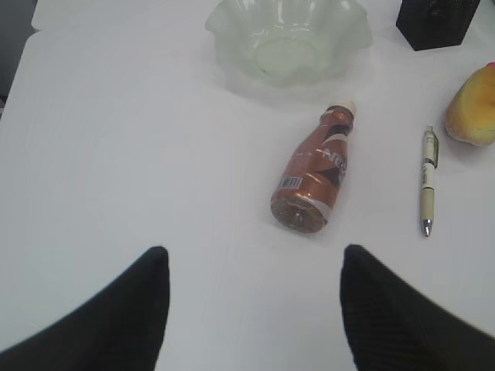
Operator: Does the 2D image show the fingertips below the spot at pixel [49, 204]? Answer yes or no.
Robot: Yes
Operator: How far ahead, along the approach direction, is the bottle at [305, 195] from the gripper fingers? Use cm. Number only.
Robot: 21.1
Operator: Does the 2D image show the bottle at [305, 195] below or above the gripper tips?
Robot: Above
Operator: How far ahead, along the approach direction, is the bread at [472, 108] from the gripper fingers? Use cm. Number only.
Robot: 29.6
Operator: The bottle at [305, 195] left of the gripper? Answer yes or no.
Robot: No
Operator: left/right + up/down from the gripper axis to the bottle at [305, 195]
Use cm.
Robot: right: 4.8, then down: 6.9
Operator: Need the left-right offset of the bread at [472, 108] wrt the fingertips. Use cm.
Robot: right: 22.8
